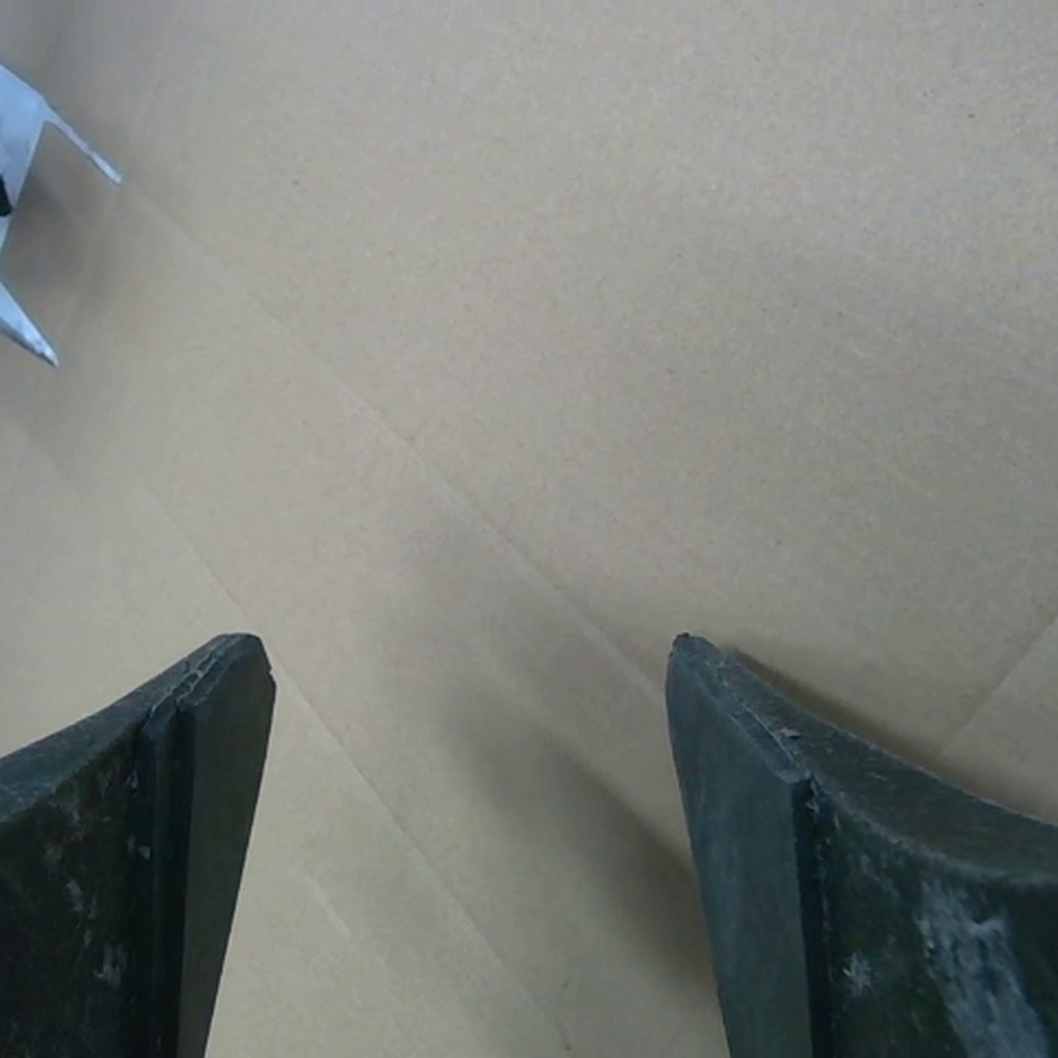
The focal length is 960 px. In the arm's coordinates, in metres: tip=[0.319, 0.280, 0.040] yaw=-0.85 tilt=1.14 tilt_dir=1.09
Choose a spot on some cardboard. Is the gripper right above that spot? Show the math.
Cardboard: at (613, 325)
Spot straight below the gripper: (563, 656)
Offset right in the picture ≈ 0.014 m
Offset up in the picture ≈ 0.057 m
Picture right, in the arm's axes = (cos(yaw), sin(yaw)) = (cos(-0.85), sin(-0.85)) = (0.660, -0.751)
Picture up, in the arm's axes = (-sin(yaw), cos(yaw)) = (0.751, 0.660)
Move = offset right × picture right + offset up × picture up = 0.014 × (0.660, -0.751) + 0.057 × (0.751, 0.660) = (0.052, 0.027) m
Target = tip + move = (0.319, 0.280) + (0.052, 0.027) = (0.371, 0.307) m
Length of the move = √(0.052² + 0.027²) = 0.059 m
Lined up (within 0.02 m)? 0.059 ≥ 0.02, so no
